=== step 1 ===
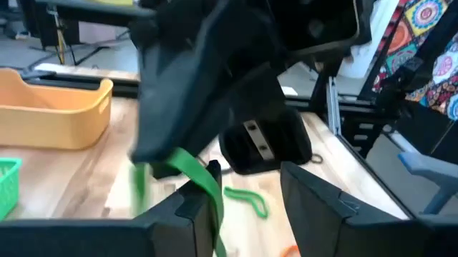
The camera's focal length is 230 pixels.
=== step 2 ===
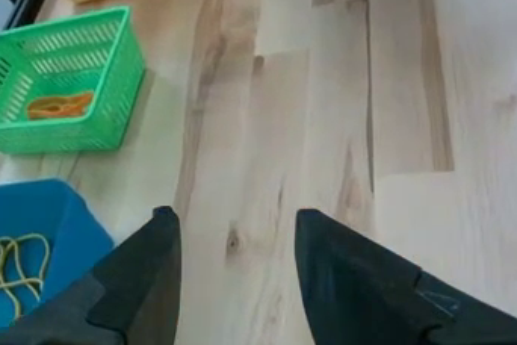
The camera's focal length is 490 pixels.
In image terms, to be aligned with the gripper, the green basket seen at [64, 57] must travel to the right.
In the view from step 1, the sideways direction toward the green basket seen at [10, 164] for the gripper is left.
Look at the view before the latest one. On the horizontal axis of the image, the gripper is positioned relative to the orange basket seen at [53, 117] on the right.
